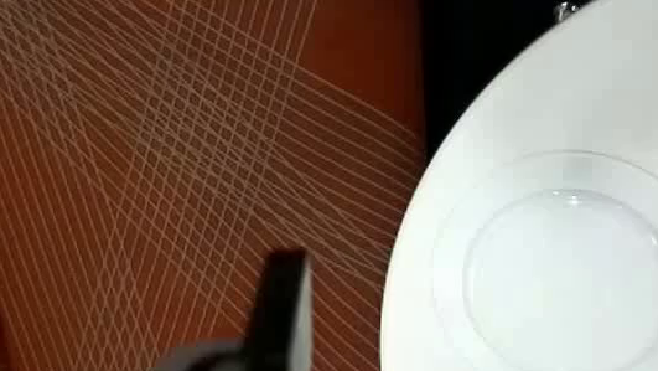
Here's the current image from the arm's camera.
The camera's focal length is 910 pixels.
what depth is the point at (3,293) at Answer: 105.1 cm or so.
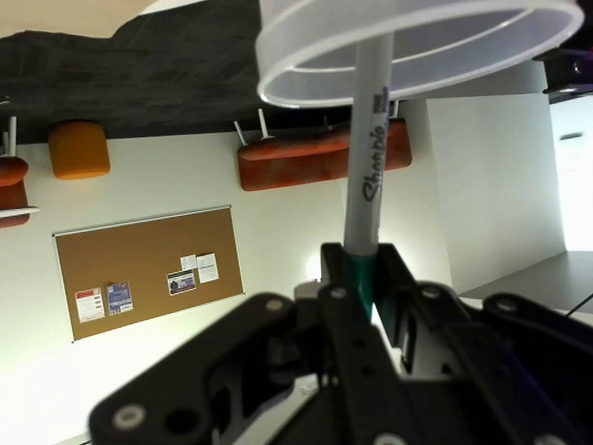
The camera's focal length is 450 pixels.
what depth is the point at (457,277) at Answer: 493.4 cm or so.
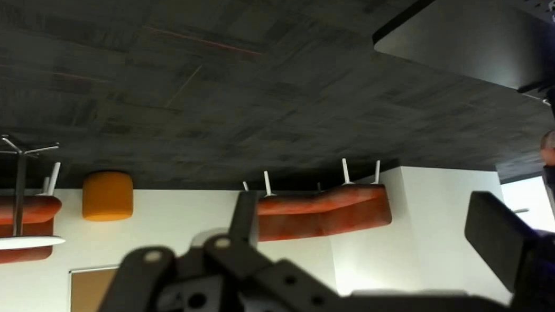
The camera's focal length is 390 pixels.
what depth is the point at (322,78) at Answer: 259.6 cm or so.
